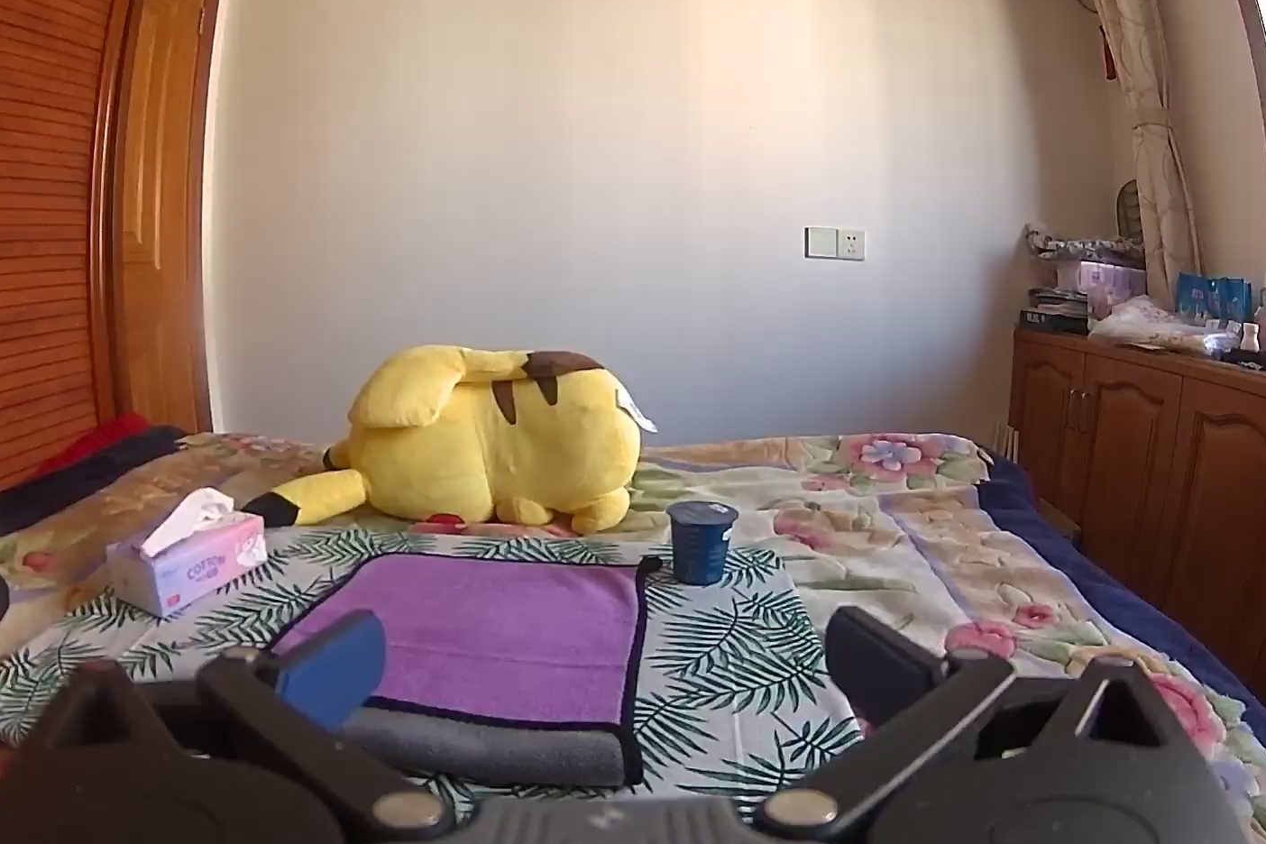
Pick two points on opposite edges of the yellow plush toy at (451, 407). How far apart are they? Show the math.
True size ≈ 20.4 cm
Endpoints: (448, 513), (453, 347)
Apparent size = √((453 − 448)² + (513 − 347)²) = 166 px
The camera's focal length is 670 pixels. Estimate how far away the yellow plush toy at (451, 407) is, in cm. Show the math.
Depth = focal length × true size / apparent size = 670 × 20.4 / 166 = 82.3 cm
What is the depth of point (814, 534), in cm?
75.4
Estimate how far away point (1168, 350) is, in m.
0.976
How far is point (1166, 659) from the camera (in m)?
0.411
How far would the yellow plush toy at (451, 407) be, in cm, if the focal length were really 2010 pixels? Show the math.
Depth = focal length × true size / apparent size = 2010 × 20.4 / 166 = 247.0 cm
